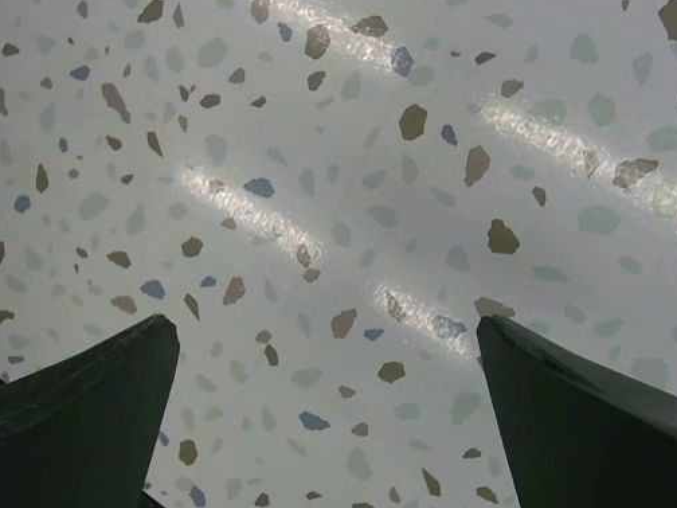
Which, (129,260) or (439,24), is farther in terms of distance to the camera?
(129,260)

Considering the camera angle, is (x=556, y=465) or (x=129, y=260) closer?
(x=556, y=465)

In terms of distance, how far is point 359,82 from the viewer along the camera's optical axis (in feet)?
0.95

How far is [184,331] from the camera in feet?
1.13

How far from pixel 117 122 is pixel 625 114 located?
11.57 inches

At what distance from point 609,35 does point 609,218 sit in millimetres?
87

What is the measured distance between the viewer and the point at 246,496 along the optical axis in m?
0.34

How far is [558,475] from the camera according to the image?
99 mm

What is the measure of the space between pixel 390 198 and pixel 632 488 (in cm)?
22.8

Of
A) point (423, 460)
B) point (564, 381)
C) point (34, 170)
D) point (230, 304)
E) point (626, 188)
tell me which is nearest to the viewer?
point (564, 381)

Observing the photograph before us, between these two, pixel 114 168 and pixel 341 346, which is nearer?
pixel 341 346

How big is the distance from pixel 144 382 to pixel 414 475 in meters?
0.23

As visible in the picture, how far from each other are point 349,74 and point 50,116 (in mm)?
212

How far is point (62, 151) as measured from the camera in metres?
0.35

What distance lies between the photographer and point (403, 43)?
281 mm

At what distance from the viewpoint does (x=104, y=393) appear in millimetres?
101

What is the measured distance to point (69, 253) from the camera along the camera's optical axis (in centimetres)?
36.4

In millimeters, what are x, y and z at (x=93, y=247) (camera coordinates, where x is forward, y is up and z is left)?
(357, 4, 167)

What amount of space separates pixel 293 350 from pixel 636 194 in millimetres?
204

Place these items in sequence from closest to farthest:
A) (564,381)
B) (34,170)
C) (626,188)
1. (564,381)
2. (626,188)
3. (34,170)

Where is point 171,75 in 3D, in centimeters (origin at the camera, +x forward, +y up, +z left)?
(32.4, 11.0, 10.3)

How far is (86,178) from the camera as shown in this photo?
0.35m

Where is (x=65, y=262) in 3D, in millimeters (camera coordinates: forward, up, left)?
(365, -6, 192)
